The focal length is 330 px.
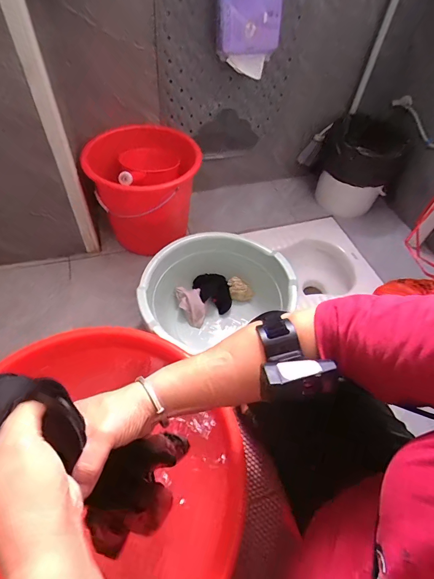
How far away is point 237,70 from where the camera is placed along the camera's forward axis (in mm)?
915

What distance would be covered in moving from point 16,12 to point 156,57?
383mm

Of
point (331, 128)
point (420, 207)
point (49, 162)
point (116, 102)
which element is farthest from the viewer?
point (420, 207)

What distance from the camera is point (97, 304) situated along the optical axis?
0.874 metres

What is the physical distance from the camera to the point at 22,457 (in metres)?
0.205

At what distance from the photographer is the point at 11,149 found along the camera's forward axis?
76.0cm

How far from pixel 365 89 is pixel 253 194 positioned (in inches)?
20.99

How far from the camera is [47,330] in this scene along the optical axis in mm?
838

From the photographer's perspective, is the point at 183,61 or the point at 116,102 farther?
the point at 116,102

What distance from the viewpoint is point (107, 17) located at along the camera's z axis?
2.577ft

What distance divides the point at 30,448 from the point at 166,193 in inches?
28.36

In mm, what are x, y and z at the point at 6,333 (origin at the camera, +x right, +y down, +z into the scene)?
(-552, 115, 856)

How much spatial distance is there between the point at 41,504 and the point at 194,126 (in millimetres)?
1086

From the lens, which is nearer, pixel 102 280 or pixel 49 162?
pixel 49 162

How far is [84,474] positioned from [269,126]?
3.885ft

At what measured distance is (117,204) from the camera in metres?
0.891

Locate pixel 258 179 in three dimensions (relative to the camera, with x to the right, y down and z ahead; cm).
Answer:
(17.4, -46.1, 136.8)

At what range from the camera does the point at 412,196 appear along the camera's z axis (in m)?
1.270

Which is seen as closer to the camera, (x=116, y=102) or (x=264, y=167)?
(x=116, y=102)

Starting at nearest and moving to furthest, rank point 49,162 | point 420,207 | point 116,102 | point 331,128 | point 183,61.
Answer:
point 49,162 → point 183,61 → point 116,102 → point 331,128 → point 420,207

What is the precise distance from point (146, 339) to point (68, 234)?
19.06 inches

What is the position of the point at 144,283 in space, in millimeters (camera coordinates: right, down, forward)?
(-174, -14, 787)

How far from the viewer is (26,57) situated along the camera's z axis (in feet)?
2.070
